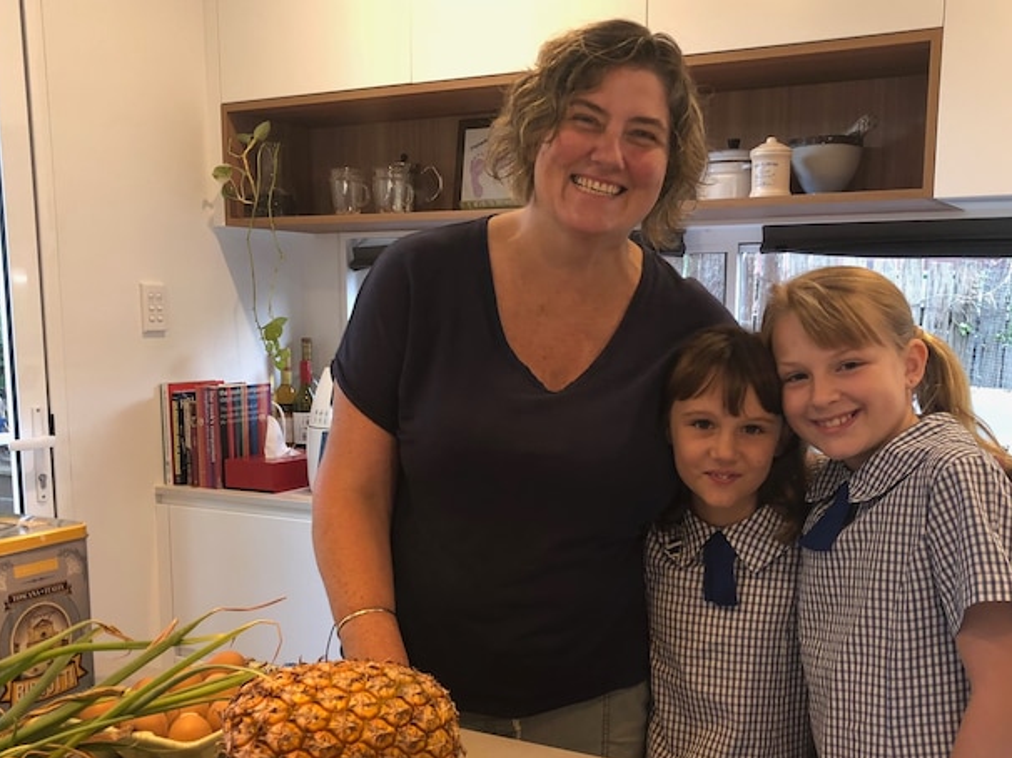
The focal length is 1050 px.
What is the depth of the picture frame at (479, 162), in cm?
278.5
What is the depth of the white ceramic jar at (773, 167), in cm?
228.1
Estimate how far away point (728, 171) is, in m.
2.355
